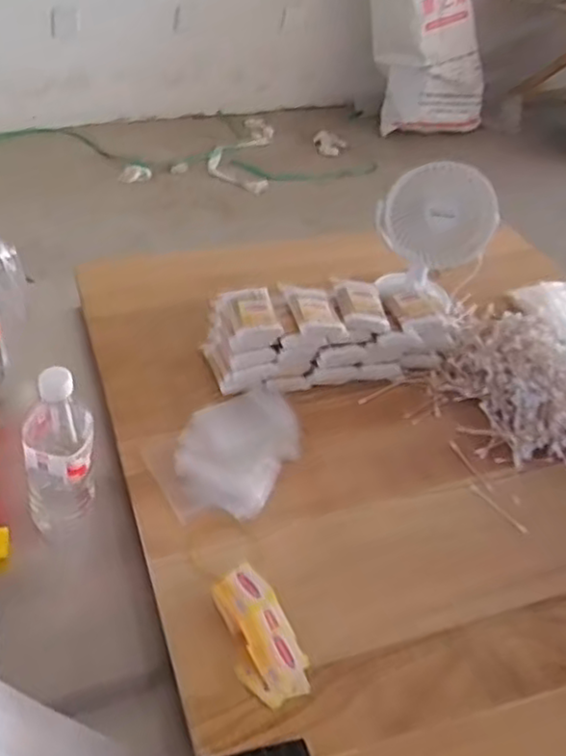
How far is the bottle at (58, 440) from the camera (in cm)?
67.5
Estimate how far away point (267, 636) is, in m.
0.608
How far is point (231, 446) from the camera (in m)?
0.775
